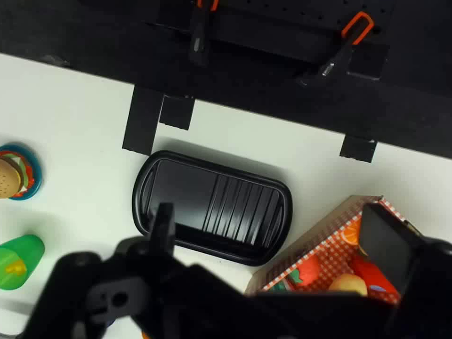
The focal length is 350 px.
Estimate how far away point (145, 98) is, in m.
0.559
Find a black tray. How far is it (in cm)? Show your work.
Location: (232, 203)
Endpoints: (134, 186), (288, 230)
Apparent size = √((288 − 134)² + (230 − 186)²) = 160 px
Physical size ≈ 25.9 cm
Depth = focal length × physical size / apparent size = 350 × 25.9 / 160 = 56.7 cm
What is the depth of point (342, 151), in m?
0.543
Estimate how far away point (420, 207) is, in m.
0.550
